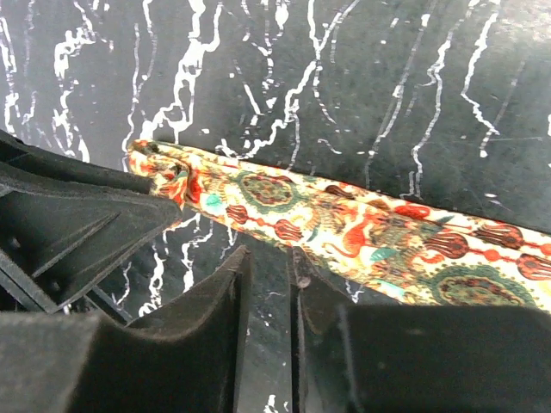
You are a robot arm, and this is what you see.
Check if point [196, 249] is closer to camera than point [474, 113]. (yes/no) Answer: no
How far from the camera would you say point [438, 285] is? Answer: around 16.3 centimeters
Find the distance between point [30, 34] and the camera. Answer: around 31.1 centimeters
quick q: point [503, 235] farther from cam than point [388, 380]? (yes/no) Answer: yes
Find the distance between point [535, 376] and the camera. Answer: around 2.9 centimeters
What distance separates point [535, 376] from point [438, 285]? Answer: around 14.5 centimeters
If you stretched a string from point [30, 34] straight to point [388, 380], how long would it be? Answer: around 38.2 centimeters
